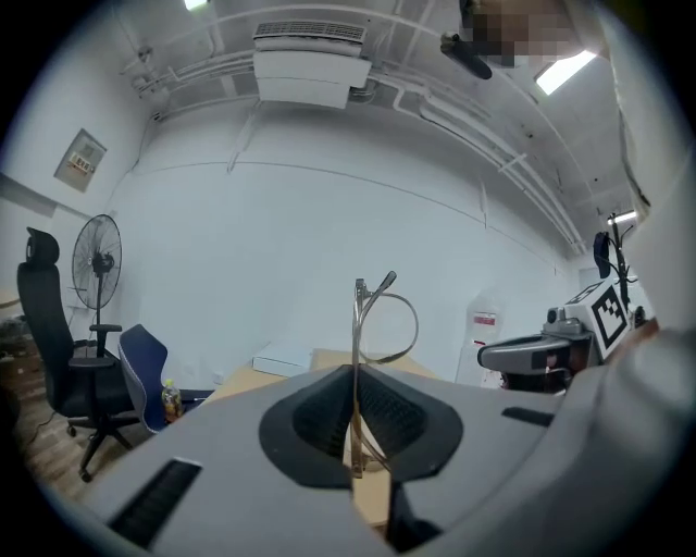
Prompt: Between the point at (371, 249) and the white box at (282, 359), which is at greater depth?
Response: The point at (371, 249).

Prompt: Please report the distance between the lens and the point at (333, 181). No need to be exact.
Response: 1.20 meters.

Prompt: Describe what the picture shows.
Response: A fisheye view shows a gray gripper with black pads holding a thin, glasses-like object in a white-walled room with chairs, a standing fan and a ceiling air conditioner.

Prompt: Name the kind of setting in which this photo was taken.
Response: An indoor office or workshop room

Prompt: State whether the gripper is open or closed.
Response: The gripper looks closed around a thin, glasses-like object.

